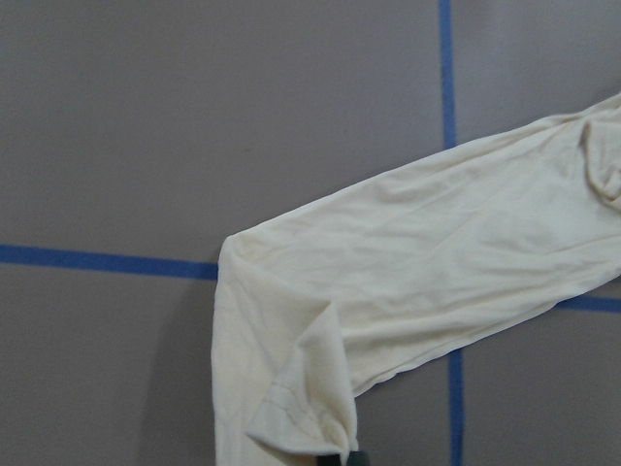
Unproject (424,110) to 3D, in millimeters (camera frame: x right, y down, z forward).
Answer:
(83, -92, 330)

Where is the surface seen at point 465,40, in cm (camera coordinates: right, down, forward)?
(12.3, -15.6, 35.9)

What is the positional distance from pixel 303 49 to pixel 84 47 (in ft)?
0.469

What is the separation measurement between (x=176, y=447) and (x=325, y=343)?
0.099m

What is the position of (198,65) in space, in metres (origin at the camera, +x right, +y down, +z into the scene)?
(-0.074, -0.113, 0.298)

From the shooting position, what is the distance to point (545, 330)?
0.990 feet

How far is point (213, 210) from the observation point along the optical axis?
273 millimetres

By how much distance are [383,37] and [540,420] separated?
287 millimetres

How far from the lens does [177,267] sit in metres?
0.258

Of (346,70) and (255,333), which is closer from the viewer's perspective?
(255,333)

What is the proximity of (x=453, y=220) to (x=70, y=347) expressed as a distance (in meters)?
0.243

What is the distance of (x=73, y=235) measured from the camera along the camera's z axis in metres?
0.251

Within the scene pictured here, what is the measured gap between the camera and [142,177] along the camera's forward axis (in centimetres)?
26.9

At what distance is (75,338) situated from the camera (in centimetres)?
23.5

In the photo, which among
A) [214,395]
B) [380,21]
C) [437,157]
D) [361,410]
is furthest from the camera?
[380,21]

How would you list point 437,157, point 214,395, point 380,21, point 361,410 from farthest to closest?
point 380,21 > point 437,157 > point 361,410 > point 214,395

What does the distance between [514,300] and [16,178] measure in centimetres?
31.3

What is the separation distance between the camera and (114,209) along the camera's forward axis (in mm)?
260

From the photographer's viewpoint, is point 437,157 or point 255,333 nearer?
point 255,333

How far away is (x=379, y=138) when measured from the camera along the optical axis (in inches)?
12.40

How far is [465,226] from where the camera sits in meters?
0.306

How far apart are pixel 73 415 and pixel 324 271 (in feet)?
0.498

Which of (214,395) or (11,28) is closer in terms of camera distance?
(214,395)
